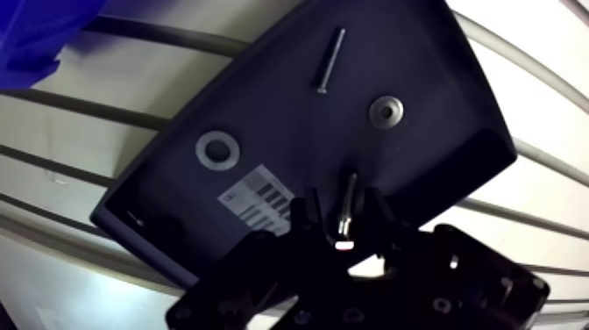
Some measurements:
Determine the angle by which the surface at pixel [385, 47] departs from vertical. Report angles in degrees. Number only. 89
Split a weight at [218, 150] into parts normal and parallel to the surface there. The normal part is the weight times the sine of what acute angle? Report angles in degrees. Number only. 86
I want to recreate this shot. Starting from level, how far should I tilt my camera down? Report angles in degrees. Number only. 59
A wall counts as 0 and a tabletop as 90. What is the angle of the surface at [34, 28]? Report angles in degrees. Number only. 3
